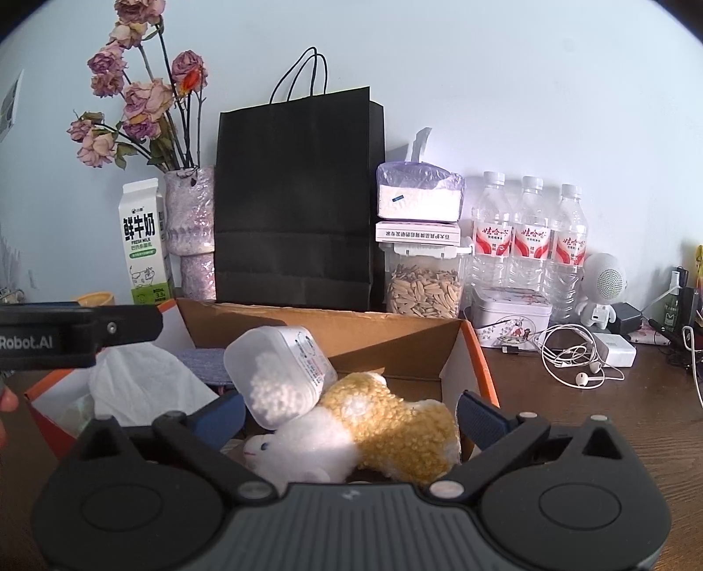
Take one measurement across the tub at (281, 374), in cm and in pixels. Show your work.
Real size ≈ 6.3 cm
Edge pixels: (255, 328), (305, 414)
Size in the image = sqrt((305 - 255)^2 + (414 - 328)^2) = 99 px
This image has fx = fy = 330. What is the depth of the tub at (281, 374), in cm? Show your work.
Distance from the camera = focal length * real size / size in the image = 330 * 6.3 / 99 = 21.0 cm
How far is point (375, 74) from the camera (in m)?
0.416
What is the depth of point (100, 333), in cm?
10.9
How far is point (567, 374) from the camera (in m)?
0.322
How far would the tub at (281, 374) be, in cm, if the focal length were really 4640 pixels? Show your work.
Distance from the camera = focal length * real size / size in the image = 4640 * 6.3 / 99 = 295.3 cm
